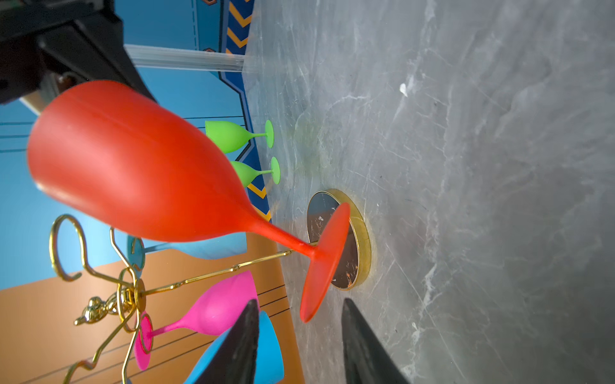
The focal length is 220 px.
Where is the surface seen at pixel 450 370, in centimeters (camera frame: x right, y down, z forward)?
(15.4, 17.4, 22.0)

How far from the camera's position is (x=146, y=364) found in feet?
0.994

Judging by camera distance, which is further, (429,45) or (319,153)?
(319,153)

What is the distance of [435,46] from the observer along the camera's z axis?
0.188 m

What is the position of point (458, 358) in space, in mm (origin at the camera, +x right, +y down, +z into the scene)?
(155, 155, 210)

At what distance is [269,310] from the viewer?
2.336 ft

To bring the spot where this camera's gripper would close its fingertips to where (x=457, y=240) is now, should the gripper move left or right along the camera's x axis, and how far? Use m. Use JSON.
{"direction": "right", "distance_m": 0.144}

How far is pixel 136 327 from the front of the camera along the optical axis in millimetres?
245

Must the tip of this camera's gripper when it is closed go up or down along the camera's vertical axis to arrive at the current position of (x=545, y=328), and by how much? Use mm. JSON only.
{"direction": "down", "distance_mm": 41}

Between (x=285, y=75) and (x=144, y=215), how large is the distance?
1.413ft

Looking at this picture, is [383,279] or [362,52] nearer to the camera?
[362,52]

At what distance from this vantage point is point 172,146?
0.119 meters

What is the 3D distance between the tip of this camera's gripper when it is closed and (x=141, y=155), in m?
0.107

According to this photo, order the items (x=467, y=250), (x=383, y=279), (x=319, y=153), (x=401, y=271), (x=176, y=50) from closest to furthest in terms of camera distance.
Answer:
(x=467, y=250)
(x=401, y=271)
(x=383, y=279)
(x=319, y=153)
(x=176, y=50)

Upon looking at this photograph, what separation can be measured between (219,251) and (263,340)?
0.483ft

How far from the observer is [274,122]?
57.0 centimetres

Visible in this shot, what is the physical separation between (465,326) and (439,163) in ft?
0.469

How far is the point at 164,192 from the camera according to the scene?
0.115 metres

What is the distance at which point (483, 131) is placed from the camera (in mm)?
166

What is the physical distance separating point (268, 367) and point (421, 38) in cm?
37.8

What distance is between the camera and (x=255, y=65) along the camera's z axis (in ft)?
2.120

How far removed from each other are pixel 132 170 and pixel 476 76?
9.41 inches

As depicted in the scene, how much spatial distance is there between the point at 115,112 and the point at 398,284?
12.04 inches

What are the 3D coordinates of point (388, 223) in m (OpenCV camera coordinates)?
(0.109, 0.041, 0.266)

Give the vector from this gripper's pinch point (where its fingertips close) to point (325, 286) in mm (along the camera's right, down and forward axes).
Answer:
(14, -2, 20)

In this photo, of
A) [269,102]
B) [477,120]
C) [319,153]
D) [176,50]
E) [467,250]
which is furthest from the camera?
[176,50]

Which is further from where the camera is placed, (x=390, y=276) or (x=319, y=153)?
(x=319, y=153)
